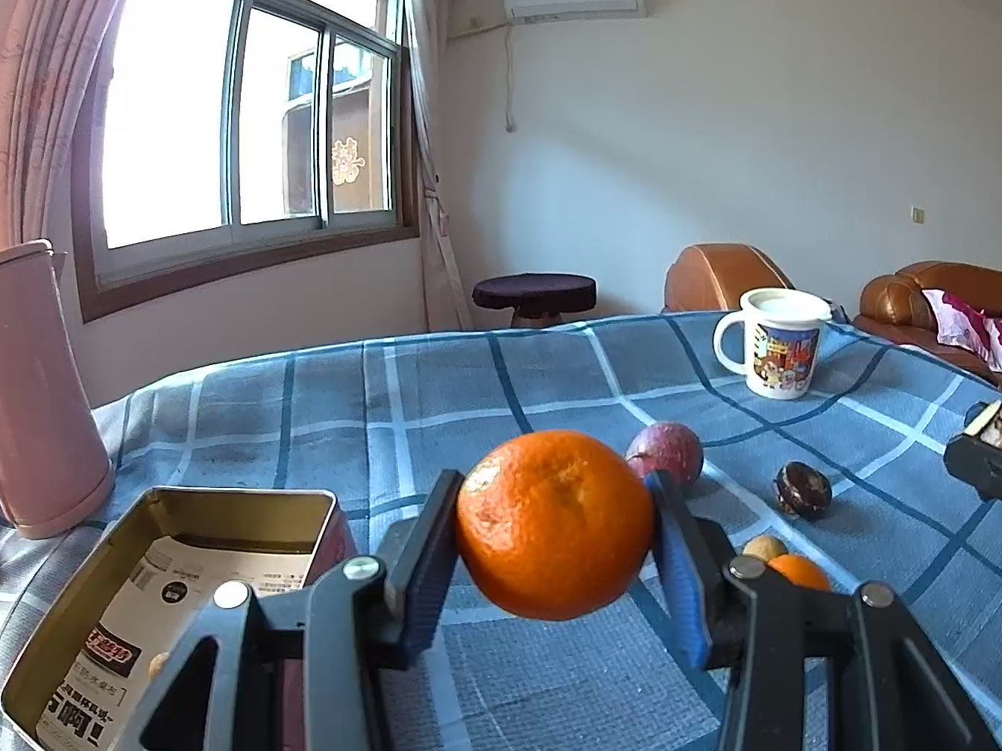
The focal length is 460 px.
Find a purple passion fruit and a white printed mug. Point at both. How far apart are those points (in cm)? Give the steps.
Purple passion fruit: at (672, 442), depth ≈ 27.6 cm
White printed mug: at (779, 343), depth ≈ 40.8 cm
Gap in the image plane ≈ 16.3 cm
Depth gap = 40.8 − 27.6 = 13.2 cm
Distance = √(gap in the image plane² + depth gap²) = √(16.3² + 13.2²) = 21.0 cm
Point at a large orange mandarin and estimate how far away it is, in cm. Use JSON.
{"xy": [559, 547], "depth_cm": 8.5}
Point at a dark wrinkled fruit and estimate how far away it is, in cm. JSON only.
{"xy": [803, 489], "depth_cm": 24.7}
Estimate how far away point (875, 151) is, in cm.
197.1
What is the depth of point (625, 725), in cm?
13.6
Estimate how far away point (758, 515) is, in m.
0.256
